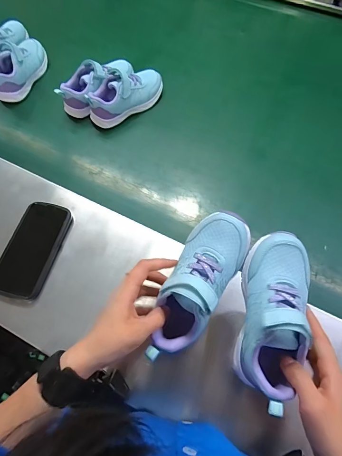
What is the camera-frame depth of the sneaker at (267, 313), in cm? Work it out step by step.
Edges: (286, 232), (268, 413)
Actual span parallel to the image plane ≈ 19.7 cm
Span in pixels = sqrt((286 - 268)^2 + (413 - 232)^2) = 182 px
Focal length ≈ 300 px
Distance = focal length * actual span / span in pixels = 300 * 19.7 / 182 = 32.5 cm
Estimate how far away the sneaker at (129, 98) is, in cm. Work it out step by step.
Edges: (89, 116), (162, 78)
Actual span parallel to the image plane ≈ 17.3 cm
Span in pixels = sqrt((162 - 89)^2 + (116 - 78)^2) = 82 px
Distance = focal length * actual span / span in pixels = 300 * 17.3 / 82 = 63.3 cm
